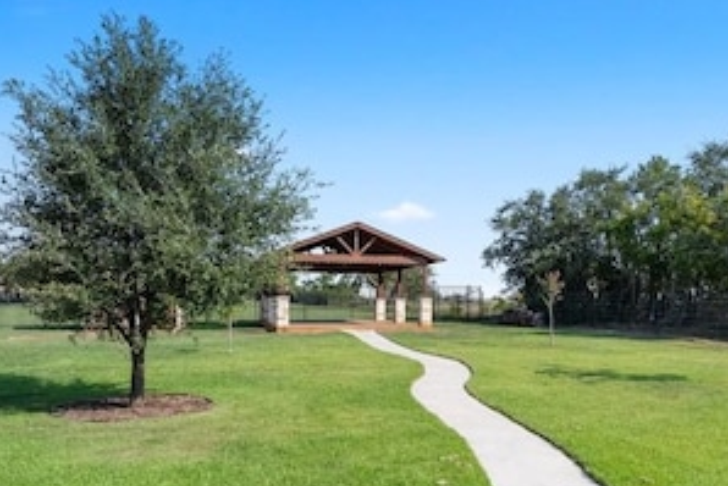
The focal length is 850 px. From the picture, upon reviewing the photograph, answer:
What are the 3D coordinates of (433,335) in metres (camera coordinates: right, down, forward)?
(2.32, 3.14, 28.26)

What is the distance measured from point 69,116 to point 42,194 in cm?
106

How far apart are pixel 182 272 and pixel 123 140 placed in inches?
80.6

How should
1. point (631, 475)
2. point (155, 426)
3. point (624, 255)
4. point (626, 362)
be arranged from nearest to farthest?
point (631, 475)
point (155, 426)
point (626, 362)
point (624, 255)

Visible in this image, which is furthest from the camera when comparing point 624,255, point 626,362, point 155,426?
point 624,255

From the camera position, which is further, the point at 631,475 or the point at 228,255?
the point at 228,255

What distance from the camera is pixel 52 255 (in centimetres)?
1026

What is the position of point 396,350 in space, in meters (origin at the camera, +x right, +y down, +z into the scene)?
(0.85, 2.81, 21.90)

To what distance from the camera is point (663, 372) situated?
16167mm

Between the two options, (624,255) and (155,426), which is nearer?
(155,426)

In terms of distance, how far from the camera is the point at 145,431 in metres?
9.60

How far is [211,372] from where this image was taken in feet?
52.3

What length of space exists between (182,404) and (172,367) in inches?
215

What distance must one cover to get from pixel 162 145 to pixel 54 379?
20.3 ft

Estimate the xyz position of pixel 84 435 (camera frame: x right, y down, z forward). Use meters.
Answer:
(-3.10, 2.15, 9.28)

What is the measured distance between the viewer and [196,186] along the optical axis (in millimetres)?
11013

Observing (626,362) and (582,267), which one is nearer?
(626,362)

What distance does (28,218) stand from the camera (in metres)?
10.8

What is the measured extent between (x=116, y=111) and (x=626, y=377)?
9.81m

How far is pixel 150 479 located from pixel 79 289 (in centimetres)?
394

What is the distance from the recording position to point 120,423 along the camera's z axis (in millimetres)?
10166

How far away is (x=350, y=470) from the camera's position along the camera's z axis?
726cm

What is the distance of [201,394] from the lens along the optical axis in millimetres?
12839
